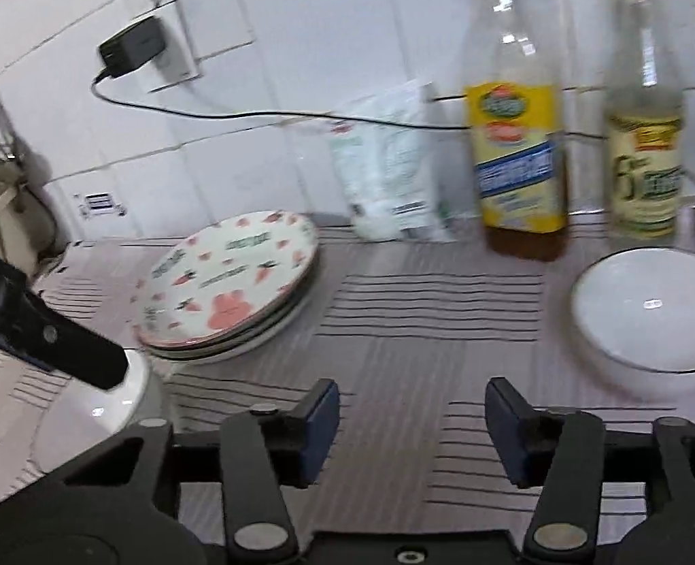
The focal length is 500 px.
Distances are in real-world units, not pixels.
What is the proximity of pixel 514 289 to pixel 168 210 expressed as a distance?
1.564 feet

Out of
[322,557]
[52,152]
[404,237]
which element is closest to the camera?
[322,557]

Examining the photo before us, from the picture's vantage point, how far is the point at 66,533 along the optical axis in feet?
0.178

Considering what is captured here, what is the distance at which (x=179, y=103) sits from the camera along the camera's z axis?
547 mm

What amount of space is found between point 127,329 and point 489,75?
0.451m

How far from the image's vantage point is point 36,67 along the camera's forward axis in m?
0.578

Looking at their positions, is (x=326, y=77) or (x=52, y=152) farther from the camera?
(x=52, y=152)

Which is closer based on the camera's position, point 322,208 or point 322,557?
point 322,557

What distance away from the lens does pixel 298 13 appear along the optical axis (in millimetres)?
436

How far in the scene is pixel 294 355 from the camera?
0.422 meters

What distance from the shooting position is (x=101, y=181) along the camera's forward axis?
0.676 m

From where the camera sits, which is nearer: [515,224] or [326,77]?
[515,224]

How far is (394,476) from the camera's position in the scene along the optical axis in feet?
0.996

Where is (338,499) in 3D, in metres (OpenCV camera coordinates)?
(-0.008, 0.138, 0.301)

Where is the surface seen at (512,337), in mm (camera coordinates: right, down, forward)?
(124, 42, 367)

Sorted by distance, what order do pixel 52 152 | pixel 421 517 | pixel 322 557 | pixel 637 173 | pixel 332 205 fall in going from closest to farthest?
pixel 322 557 < pixel 421 517 < pixel 637 173 < pixel 332 205 < pixel 52 152

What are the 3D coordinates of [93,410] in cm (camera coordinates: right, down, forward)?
(-21.4, 10.5, 37.4)

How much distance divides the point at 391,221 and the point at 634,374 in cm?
28.4

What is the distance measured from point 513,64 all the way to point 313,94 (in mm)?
219

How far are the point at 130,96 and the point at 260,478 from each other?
24.04 inches

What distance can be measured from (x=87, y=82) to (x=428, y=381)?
0.565 m

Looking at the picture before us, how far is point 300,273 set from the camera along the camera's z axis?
423mm

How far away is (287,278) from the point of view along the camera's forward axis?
47.4 cm
